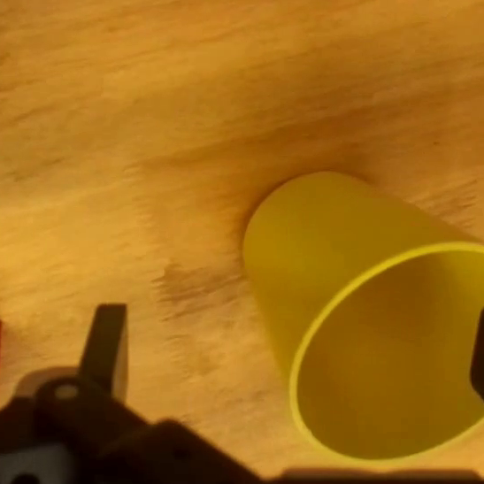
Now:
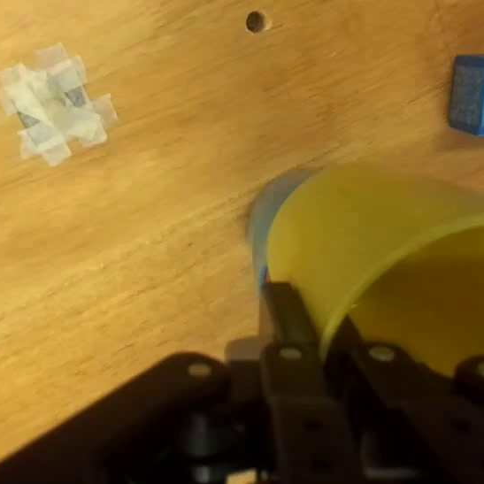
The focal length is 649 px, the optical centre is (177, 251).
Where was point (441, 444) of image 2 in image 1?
on the gripper
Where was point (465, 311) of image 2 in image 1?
out of view
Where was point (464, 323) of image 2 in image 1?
out of view
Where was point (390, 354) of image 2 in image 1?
on the gripper
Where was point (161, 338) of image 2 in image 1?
out of view
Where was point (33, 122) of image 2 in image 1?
out of view
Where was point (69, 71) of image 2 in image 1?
out of view
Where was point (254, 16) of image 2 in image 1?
out of view
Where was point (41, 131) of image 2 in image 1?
out of view
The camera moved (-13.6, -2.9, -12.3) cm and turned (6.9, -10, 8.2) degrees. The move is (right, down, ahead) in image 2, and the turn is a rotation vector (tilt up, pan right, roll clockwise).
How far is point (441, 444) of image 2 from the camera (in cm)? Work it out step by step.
In image 1: it moves with the camera, so can't triangulate
Depth by eye ≈ 9.3 cm
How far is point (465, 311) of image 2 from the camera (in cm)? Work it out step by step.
In image 1: out of view, so can't triangulate
Depth by eye ≈ 19.6 cm
